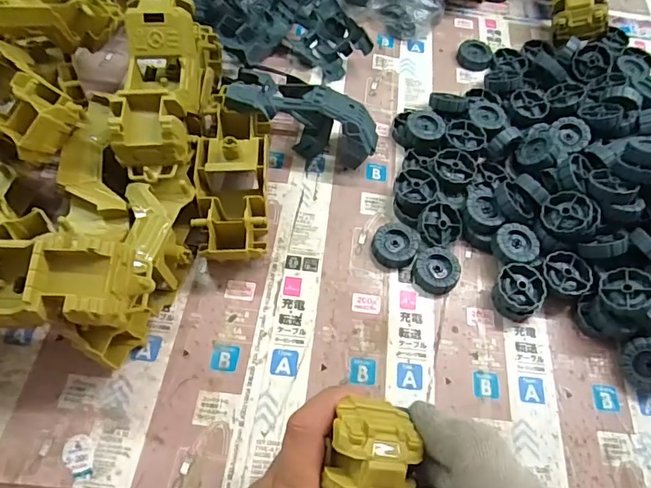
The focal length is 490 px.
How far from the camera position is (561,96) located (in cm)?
49.5

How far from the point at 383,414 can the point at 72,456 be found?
21.7 cm

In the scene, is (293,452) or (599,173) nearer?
(293,452)

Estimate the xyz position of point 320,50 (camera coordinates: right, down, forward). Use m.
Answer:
(-0.004, -0.209, 0.529)

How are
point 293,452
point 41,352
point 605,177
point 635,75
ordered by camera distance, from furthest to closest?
point 635,75, point 605,177, point 41,352, point 293,452

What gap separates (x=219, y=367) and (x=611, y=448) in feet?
0.974

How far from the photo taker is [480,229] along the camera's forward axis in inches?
16.86

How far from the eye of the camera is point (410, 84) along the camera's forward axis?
20.79 inches

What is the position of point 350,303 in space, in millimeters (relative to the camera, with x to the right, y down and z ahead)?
(21, 49, 399)

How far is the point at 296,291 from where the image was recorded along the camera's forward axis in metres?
0.402

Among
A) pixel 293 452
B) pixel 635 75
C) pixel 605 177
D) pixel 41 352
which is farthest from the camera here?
pixel 635 75

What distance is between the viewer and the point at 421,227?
0.421 metres

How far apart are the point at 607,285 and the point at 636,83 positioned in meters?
0.253

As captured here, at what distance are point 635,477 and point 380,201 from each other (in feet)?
0.953

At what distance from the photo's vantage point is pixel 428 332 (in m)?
0.390

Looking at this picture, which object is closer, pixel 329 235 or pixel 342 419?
pixel 342 419

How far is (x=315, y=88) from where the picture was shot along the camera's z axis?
0.436m

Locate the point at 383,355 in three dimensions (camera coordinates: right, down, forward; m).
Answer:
(0.045, 0.086, 0.379)

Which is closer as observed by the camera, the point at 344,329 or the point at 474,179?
the point at 344,329

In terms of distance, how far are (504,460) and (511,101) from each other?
14.88 inches

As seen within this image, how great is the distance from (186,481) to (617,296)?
34.5 cm

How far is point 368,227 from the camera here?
43.5 cm

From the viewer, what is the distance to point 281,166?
0.462 meters
